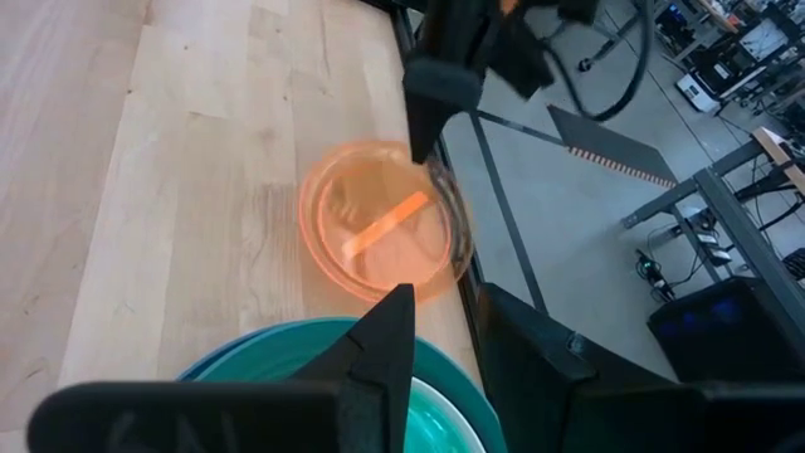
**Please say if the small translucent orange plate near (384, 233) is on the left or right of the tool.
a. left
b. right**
a

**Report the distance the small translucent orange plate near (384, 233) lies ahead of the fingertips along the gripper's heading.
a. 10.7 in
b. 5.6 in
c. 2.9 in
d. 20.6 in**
a

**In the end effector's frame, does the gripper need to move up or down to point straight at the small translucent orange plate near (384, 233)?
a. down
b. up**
a

